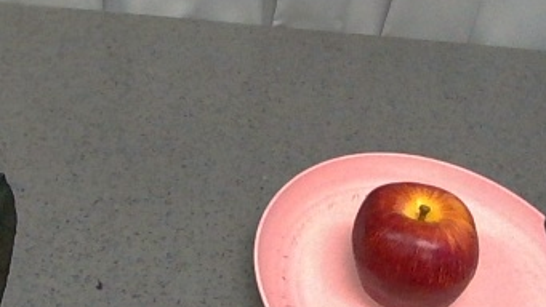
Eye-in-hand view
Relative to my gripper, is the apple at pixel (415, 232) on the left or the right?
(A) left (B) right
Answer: (B) right
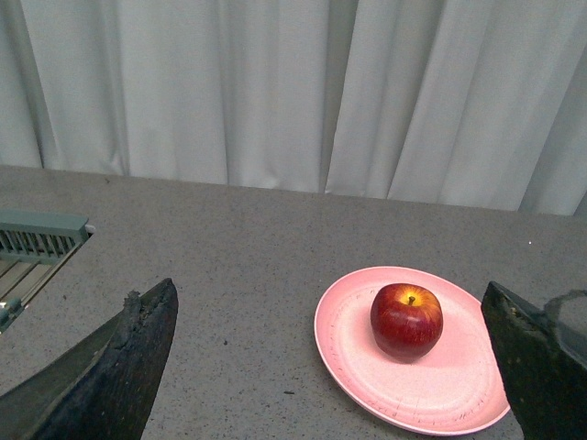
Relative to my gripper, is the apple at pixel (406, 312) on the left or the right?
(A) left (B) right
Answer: (B) right
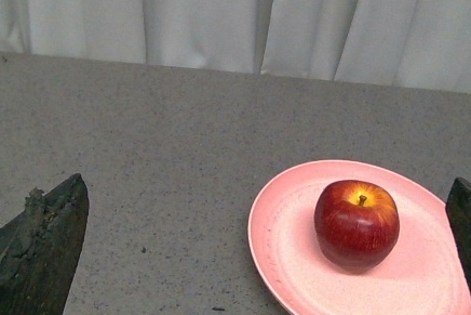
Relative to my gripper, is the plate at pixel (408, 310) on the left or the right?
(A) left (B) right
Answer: (B) right
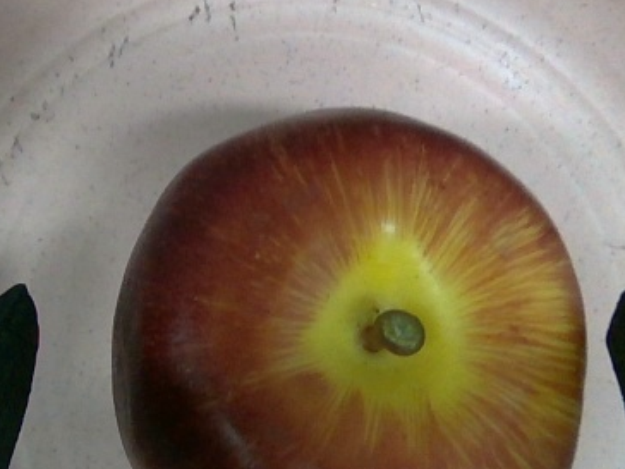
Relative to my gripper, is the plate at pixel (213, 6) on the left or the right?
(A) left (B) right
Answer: (A) left
